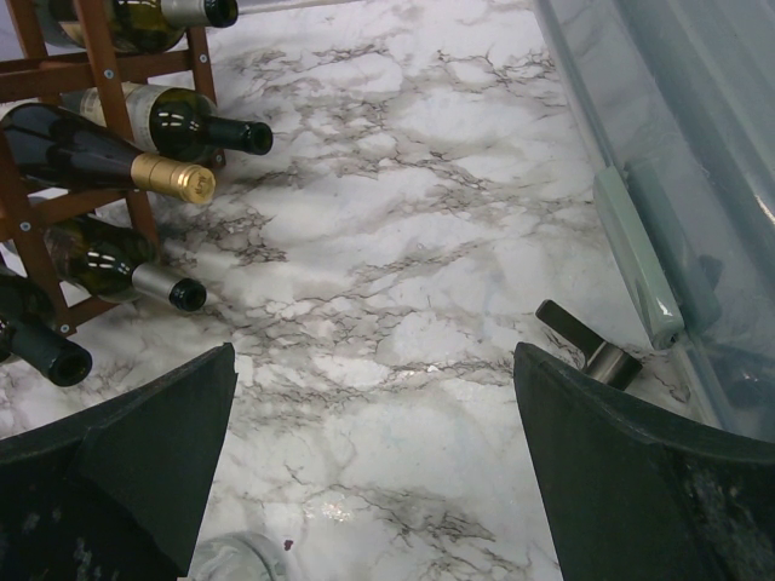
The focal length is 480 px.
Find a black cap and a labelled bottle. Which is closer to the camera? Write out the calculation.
Black cap: at (189, 293), depth ~ 40.2 cm
Labelled bottle: at (176, 121), depth ~ 45.3 cm
Comparison: 40.2 < 45.3
Answer: black cap
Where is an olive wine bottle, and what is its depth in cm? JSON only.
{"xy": [28, 335], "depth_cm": 34.5}
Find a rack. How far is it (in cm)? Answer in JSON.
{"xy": [39, 75], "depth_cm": 39.0}
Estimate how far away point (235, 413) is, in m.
0.448
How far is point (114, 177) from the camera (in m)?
0.380
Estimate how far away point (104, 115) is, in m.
0.434
